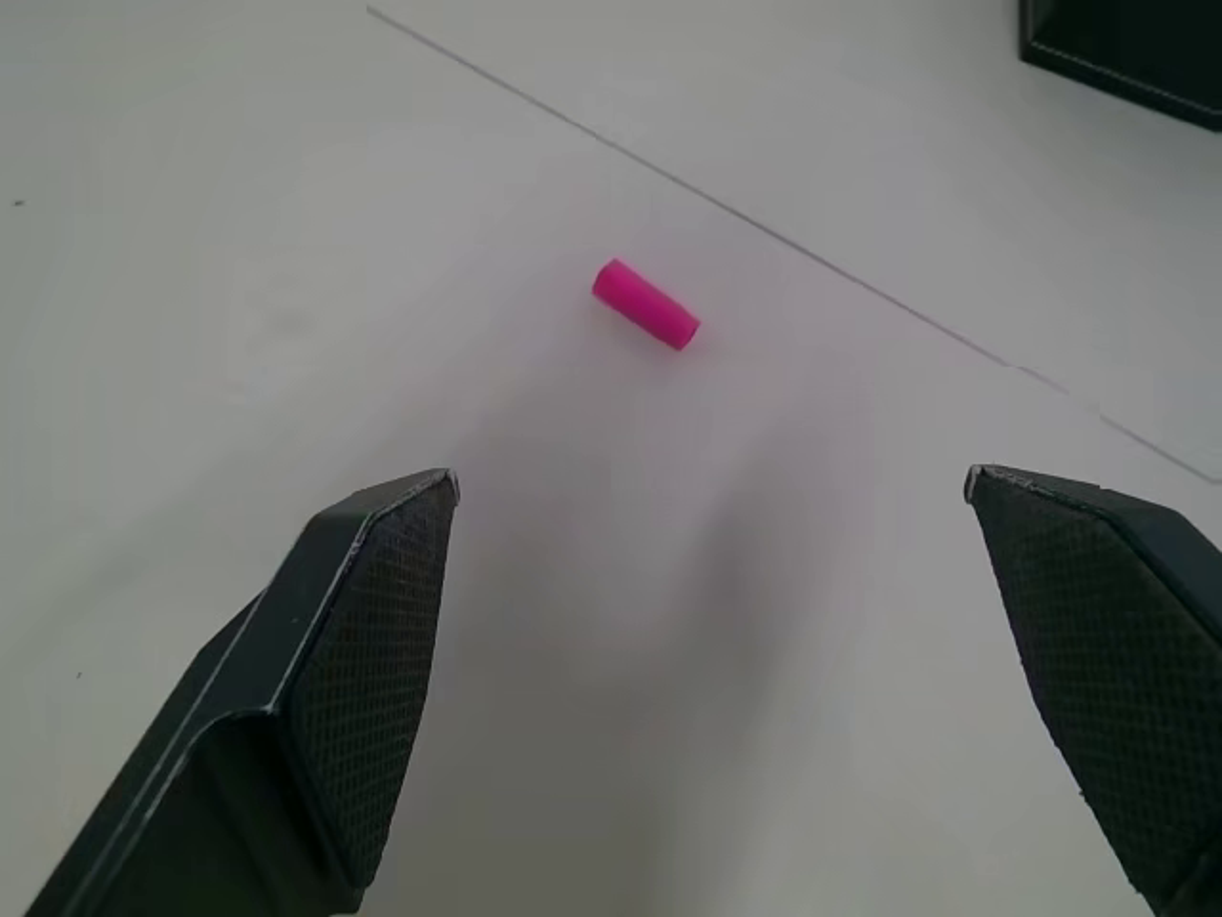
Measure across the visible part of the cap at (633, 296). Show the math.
True span: about 3.2 cm
Edge pixels: (598, 272), (692, 337)
Span in pixels = sqrt((692 - 598)^2 + (337 - 272)^2) = 114 px
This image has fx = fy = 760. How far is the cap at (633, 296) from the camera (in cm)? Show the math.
Distance from the camera = focal length * true span / span in pixels = 760 * 3.2 / 114 = 21.3 cm
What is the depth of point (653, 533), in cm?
19.2
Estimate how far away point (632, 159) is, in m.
0.276
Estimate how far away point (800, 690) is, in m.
0.175
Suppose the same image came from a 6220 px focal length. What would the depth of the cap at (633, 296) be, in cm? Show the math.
Distance from the camera = focal length * true span / span in pixels = 6220 * 3.2 / 114 = 174.6 cm
